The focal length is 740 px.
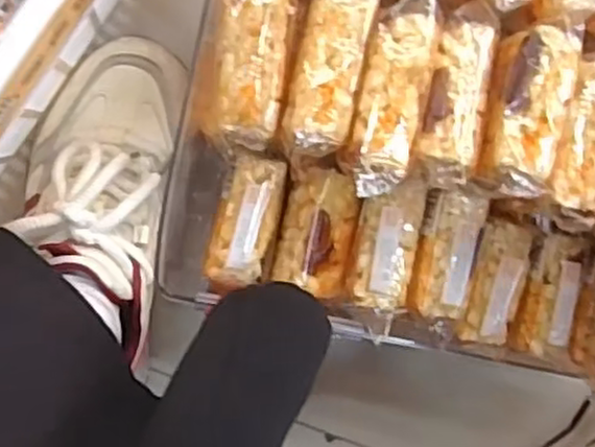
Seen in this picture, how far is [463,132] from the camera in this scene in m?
0.37

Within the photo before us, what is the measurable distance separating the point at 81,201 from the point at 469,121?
0.21 meters

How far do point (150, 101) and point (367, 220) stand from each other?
0.15 meters

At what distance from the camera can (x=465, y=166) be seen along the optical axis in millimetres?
364

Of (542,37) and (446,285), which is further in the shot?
(446,285)

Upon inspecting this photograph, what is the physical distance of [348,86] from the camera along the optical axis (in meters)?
0.36

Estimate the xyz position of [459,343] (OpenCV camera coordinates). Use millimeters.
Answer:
(98, 72, 444)

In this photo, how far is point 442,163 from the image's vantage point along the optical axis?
367 millimetres

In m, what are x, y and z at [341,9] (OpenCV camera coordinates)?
(0.022, -0.106, 0.365)

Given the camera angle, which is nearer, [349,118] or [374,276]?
[349,118]

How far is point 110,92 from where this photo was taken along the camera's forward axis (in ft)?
1.47

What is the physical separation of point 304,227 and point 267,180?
0.03 metres

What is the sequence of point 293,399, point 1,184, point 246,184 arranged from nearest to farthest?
point 293,399
point 246,184
point 1,184

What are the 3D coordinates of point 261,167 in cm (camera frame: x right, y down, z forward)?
(-2.0, -3.1, 41.2)

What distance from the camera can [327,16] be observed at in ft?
1.19

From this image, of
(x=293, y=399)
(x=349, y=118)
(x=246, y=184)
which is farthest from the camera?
(x=246, y=184)

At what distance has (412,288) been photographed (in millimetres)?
429

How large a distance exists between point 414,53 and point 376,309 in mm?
144

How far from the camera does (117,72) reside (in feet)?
1.48

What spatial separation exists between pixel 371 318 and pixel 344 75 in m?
0.14

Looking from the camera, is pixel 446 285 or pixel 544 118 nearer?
pixel 544 118

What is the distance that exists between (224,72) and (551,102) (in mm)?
162

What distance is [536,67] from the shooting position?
0.36 metres
